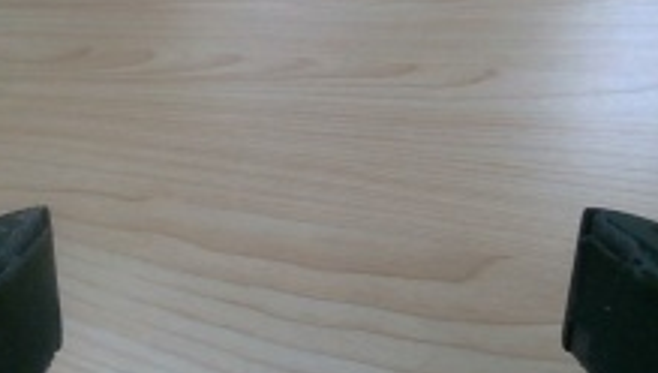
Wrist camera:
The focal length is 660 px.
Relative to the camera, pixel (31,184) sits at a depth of 27 cm.
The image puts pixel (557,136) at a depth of 25 cm.
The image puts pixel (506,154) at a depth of 24 cm.
